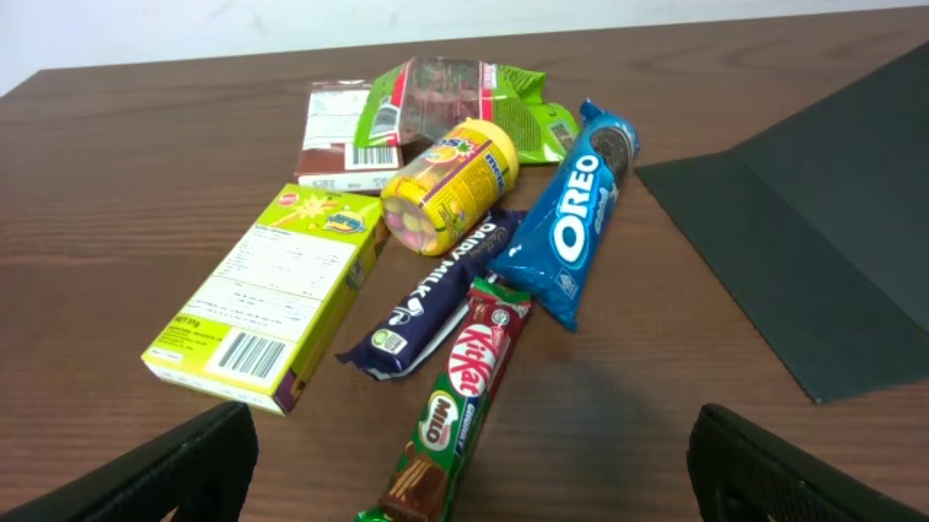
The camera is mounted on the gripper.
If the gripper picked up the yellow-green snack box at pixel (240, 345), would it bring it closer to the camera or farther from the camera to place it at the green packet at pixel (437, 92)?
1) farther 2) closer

1) farther

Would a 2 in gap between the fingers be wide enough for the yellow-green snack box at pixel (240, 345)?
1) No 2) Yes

1) No

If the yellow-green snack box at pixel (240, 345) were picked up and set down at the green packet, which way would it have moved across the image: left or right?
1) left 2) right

2) right

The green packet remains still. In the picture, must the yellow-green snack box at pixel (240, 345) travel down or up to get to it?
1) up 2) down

1) up

